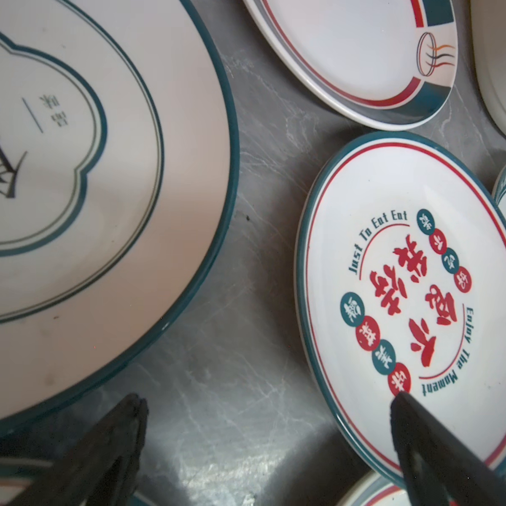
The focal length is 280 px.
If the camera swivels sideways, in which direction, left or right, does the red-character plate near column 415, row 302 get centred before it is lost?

right

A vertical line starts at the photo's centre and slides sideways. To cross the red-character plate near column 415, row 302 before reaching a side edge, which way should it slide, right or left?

right

